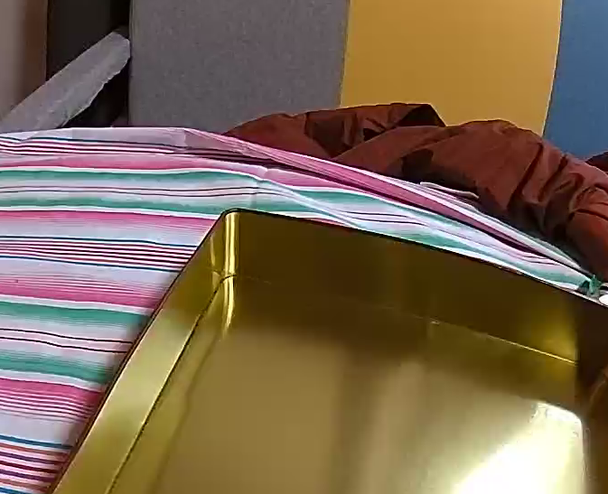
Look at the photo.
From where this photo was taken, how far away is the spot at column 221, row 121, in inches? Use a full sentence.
Relative to the camera, the spot at column 221, row 121 sits at a depth of 39.2 inches.

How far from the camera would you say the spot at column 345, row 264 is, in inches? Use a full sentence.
Seen from the camera, the spot at column 345, row 264 lies at a depth of 13.4 inches.

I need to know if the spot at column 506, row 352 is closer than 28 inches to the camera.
yes

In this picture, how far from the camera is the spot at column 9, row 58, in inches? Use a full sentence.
The range from the camera to the spot at column 9, row 58 is 48.3 inches.

